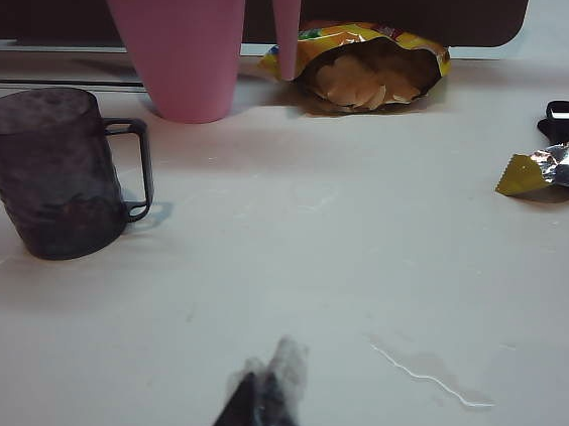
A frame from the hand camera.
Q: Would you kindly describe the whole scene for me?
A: A white tabletop holds a dark translucent mug, a pink container with a handle, and an open yellow snack bag near the back. A gold and silver wrapper lies by a black object at the right edge. A clear, shiny streak is visible on the surface towards the front, near a blurry dark shape at the bottom edge.
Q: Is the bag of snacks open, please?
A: Yes, it's open.
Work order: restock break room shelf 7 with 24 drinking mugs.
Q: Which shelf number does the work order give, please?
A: Shelf 7.
Q: How much distance lies between the crumpled foil wrapper located at (559,165) and the spot at (470,92), point to point? Answer in metres.
A: 0.234 m
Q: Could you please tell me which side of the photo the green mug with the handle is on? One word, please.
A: Left; the mug is dark grey, not green.
